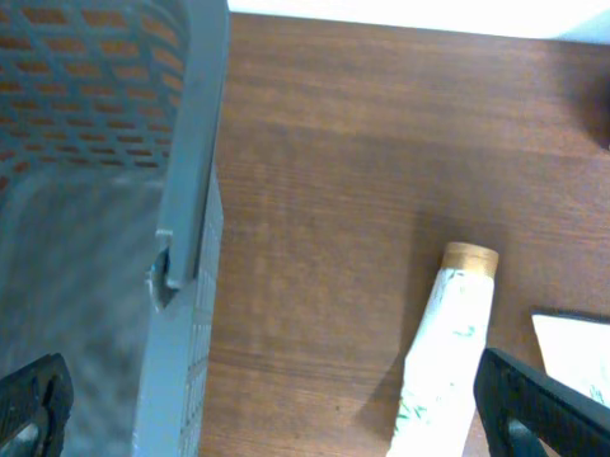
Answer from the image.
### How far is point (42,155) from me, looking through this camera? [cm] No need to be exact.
approx. 39 centimeters

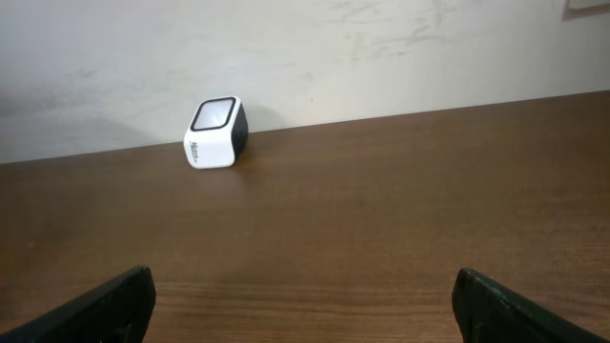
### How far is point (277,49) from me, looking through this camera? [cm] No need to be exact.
approx. 56 centimeters

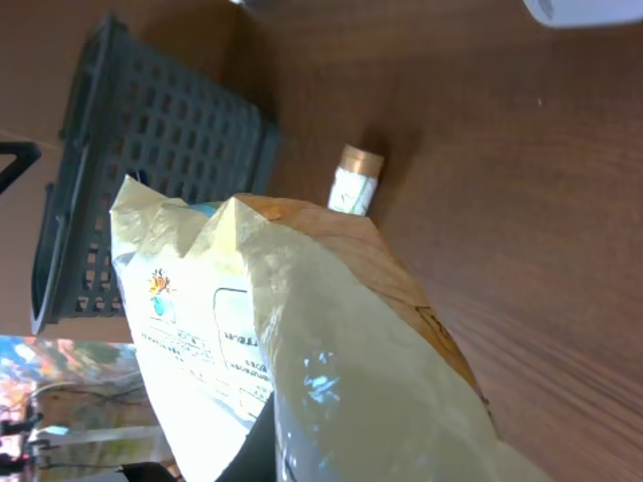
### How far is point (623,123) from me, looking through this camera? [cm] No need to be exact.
approx. 31 centimeters

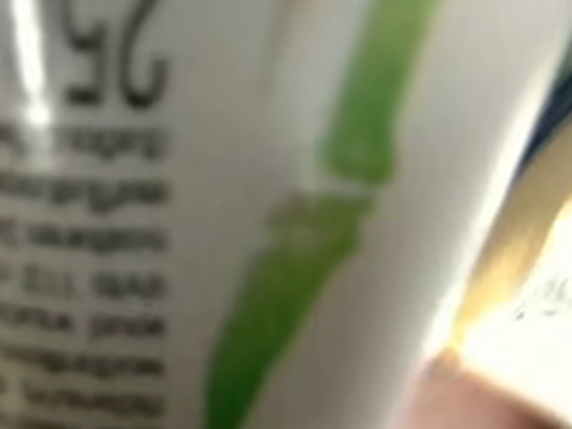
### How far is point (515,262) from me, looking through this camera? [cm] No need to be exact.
approx. 25 centimeters

